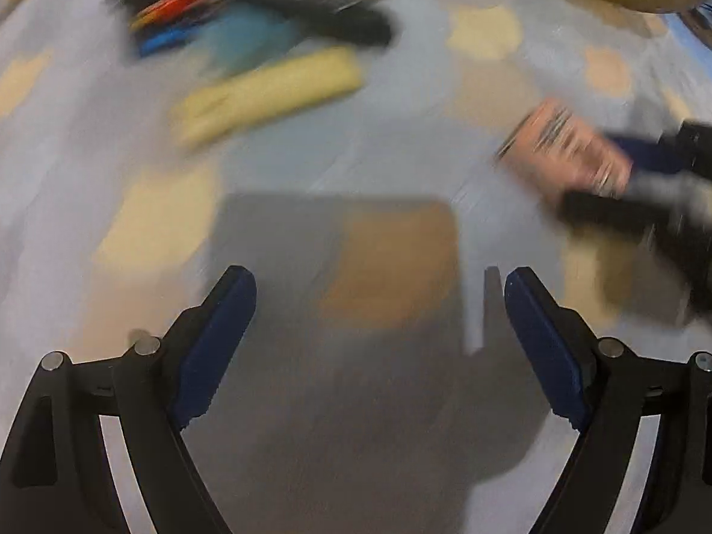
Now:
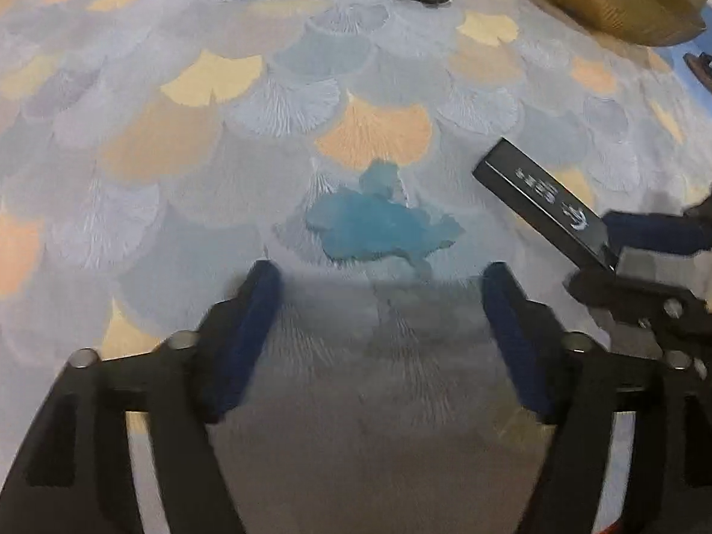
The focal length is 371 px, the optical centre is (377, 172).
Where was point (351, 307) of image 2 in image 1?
[413, 478]
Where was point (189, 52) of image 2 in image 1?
[112, 176]
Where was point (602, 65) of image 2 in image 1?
[609, 50]
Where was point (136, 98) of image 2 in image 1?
[74, 270]
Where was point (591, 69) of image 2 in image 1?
[601, 61]
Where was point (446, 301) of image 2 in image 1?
[501, 439]
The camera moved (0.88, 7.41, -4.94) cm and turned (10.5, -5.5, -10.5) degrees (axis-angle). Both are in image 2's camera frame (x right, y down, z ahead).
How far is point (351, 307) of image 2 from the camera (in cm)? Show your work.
In image 1: (413, 478)
Lens distortion: too large to triangulate
Depth by eye ≈ 12.2 cm
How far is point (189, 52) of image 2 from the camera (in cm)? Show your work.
In image 1: (112, 176)
Lens distortion: too large to triangulate
Depth by eye ≈ 18.3 cm
